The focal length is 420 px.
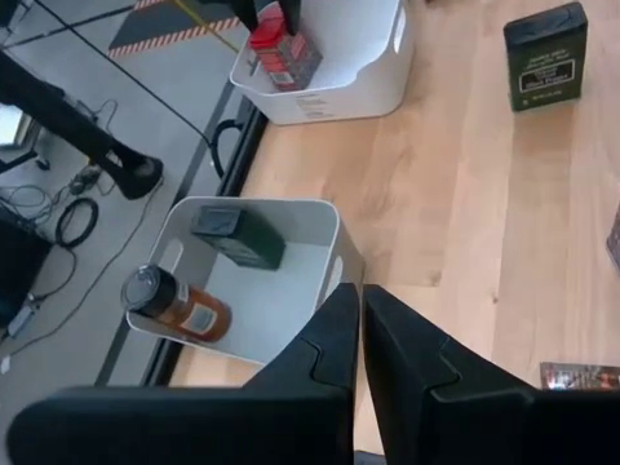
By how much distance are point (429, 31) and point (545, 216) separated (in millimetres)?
284

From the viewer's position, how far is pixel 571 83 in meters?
0.361

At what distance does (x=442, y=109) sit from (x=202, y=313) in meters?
0.320

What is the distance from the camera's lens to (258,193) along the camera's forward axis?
0.499 metres

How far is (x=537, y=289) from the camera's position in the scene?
31.8 centimetres

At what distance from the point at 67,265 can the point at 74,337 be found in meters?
0.427

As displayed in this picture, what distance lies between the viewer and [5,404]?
5.922 feet

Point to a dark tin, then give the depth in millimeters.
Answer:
(235,235), 373 millimeters

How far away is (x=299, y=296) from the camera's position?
0.408 m

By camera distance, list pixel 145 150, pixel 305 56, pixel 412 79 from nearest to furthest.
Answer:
1. pixel 412 79
2. pixel 305 56
3. pixel 145 150

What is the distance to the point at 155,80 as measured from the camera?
2.534 metres

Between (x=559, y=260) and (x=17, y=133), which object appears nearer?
(x=559, y=260)

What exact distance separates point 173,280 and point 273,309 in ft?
0.332

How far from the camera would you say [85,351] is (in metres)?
1.729

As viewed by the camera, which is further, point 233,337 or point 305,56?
point 305,56

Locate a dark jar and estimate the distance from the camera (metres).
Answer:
(171,300), 0.360 metres

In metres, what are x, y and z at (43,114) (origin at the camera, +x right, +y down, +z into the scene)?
(-1.077, -0.478, 1.703)

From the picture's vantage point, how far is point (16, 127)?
2602 mm

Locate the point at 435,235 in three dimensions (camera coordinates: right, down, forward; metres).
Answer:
(0.114, 0.003, 0.376)
